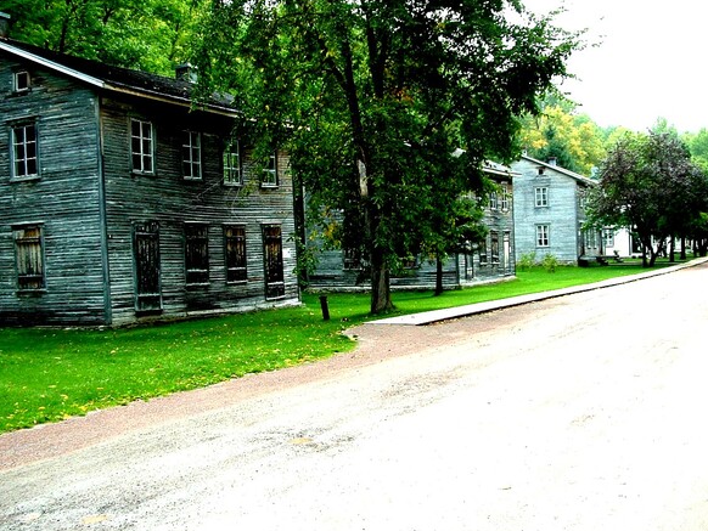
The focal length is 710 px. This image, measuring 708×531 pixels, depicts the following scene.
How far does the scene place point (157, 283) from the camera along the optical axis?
80.1 feet

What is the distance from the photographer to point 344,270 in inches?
1522

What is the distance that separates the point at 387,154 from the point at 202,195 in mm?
8002

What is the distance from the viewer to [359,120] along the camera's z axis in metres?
22.9

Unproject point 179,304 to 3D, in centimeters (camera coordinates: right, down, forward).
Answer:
(-612, 137, 2525)

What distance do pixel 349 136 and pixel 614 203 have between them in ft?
120

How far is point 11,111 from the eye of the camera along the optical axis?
23.9 m

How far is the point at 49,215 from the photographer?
2336 cm

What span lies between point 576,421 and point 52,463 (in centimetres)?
541

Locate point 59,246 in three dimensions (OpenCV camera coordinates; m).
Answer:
(-9.49, -0.63, 23.25)

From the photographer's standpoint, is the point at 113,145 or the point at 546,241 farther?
the point at 546,241

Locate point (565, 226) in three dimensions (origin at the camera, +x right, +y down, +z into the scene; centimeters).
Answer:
(1793, -331, 6026)

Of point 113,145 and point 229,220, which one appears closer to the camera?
point 113,145

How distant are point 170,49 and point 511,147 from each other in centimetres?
2538

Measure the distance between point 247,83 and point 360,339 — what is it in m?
11.0

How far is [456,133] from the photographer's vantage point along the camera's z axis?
24403 millimetres

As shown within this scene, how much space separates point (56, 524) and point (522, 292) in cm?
2852

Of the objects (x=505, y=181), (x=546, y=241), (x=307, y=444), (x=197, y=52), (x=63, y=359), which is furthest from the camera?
(x=546, y=241)

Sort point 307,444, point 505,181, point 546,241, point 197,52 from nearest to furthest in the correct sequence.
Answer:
1. point 307,444
2. point 197,52
3. point 505,181
4. point 546,241

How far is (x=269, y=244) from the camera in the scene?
1173 inches

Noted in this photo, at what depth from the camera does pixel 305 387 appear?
35.2ft

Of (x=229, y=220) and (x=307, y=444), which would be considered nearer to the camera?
(x=307, y=444)

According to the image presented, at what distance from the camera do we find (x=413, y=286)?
38377mm
